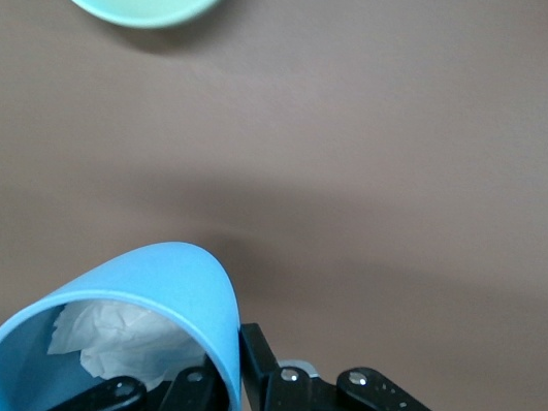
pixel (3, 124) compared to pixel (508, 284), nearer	pixel (3, 124)
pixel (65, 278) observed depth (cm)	32
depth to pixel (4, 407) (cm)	13
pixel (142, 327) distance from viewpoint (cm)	16
